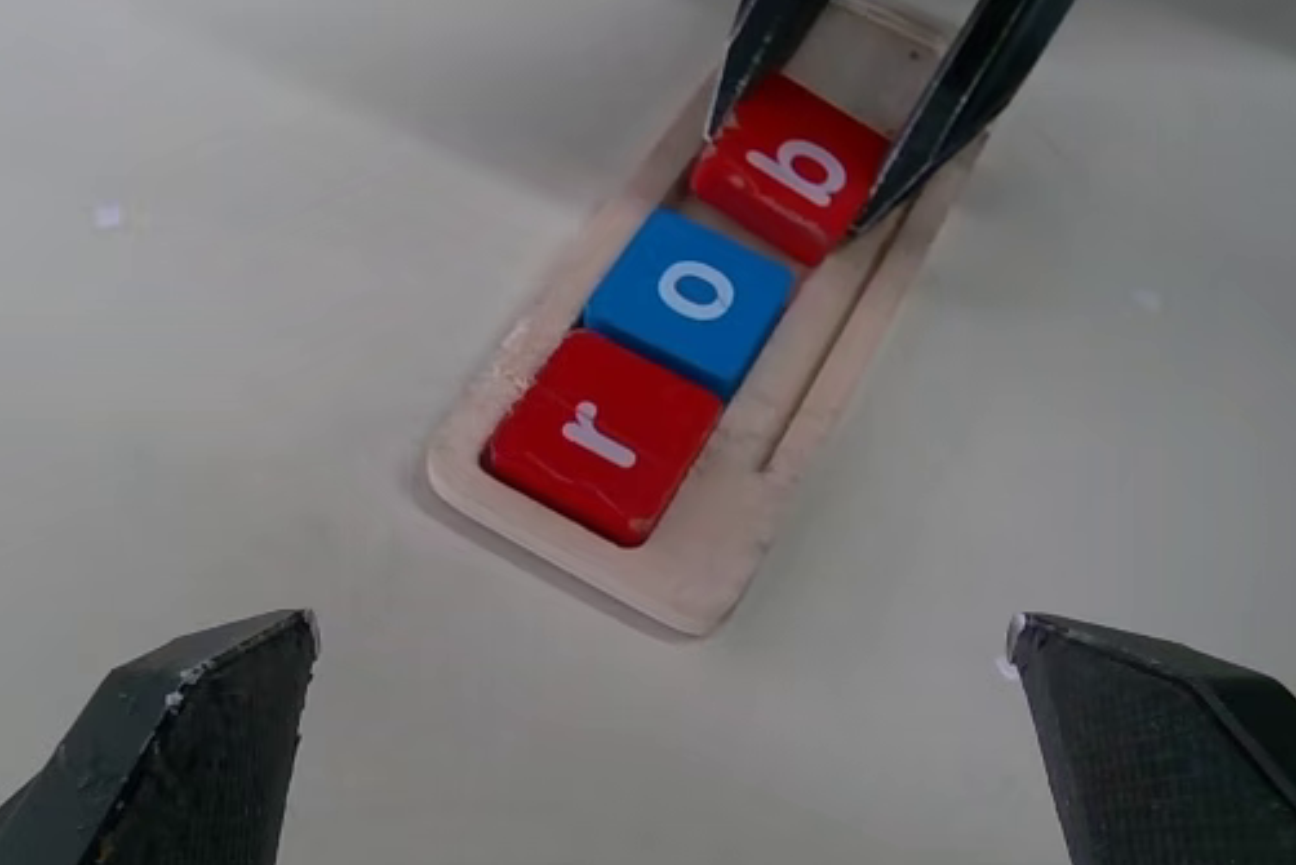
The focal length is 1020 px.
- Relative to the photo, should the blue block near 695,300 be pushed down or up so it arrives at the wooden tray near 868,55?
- up
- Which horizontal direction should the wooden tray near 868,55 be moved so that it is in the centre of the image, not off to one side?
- left
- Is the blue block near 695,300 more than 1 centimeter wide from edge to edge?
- yes
